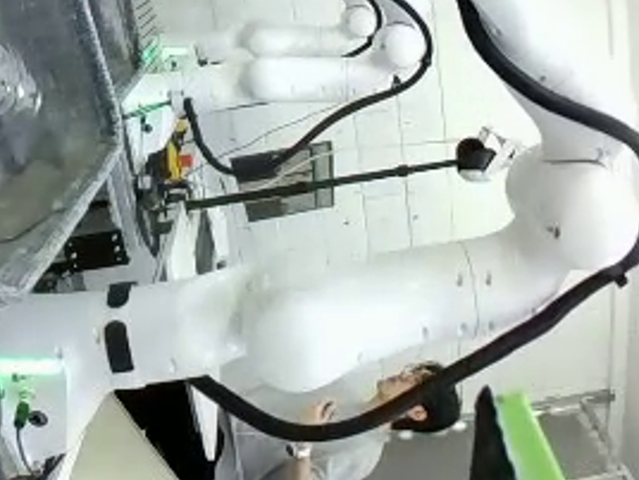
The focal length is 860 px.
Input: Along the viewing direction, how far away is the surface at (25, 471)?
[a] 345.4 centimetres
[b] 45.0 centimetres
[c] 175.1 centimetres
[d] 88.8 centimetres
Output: d
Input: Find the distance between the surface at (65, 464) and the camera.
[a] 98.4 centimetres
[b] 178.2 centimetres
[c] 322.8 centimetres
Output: a
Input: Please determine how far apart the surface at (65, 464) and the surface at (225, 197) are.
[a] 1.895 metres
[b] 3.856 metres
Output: a
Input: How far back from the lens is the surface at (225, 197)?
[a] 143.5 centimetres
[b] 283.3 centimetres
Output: b
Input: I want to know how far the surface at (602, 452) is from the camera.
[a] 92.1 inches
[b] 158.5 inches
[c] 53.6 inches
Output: b
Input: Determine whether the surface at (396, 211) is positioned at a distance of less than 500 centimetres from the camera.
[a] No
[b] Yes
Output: b
